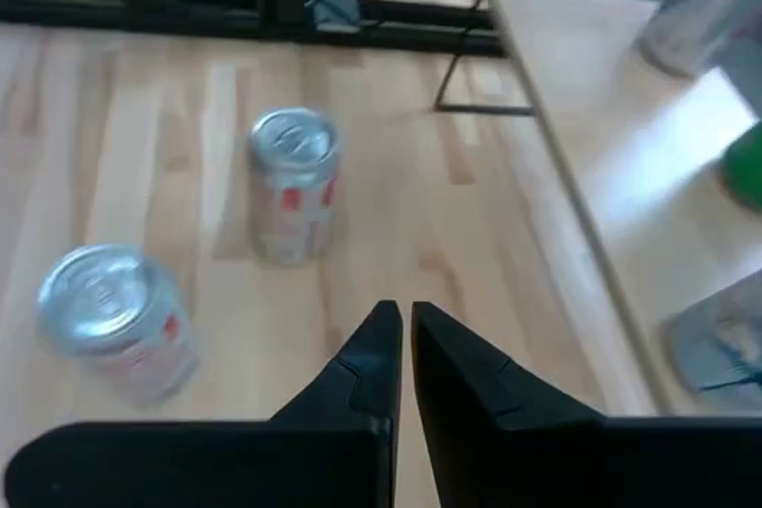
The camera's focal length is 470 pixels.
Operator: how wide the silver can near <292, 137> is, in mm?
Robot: about 55 millimeters
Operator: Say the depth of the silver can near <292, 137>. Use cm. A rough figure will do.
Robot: about 30 centimeters
